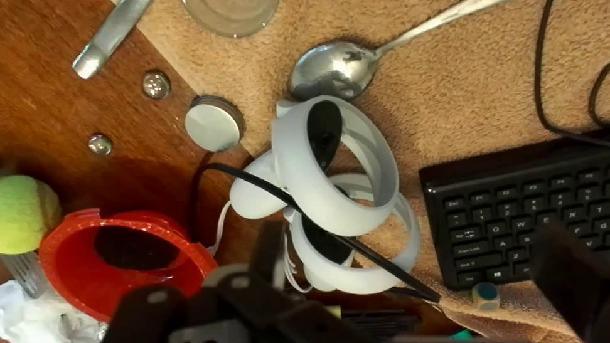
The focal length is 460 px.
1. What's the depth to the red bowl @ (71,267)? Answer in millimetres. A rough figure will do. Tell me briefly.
Roughly 414 mm from the viewpoint.
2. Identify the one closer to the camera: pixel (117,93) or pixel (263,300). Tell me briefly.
Pixel (263,300), by the look of it.
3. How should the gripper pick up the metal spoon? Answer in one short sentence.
Grip it gently by its thin handle and lift it straight up off the towel.
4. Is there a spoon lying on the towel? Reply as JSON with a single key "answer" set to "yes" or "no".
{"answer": "yes"}
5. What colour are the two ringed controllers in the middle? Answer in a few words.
White with black parts
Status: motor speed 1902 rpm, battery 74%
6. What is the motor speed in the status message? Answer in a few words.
1902 rpm
